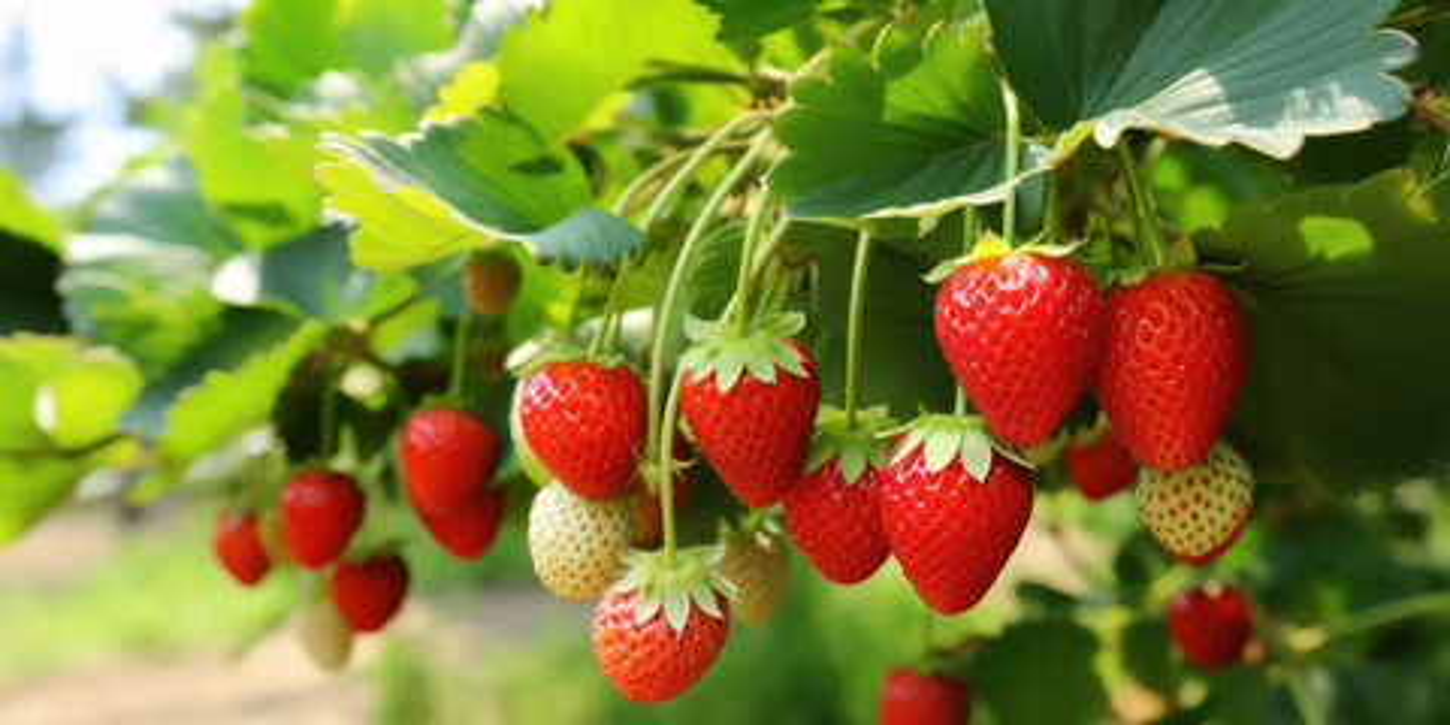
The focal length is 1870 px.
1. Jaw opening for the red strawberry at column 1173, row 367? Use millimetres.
About 28 millimetres
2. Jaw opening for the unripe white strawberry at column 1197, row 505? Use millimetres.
About 24 millimetres
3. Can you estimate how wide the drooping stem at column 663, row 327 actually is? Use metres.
About 0.003 metres
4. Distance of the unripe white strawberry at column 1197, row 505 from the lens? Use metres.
About 0.387 metres
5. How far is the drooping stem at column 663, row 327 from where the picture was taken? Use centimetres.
About 40.4 centimetres
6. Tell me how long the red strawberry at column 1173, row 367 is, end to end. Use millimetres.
About 39 millimetres
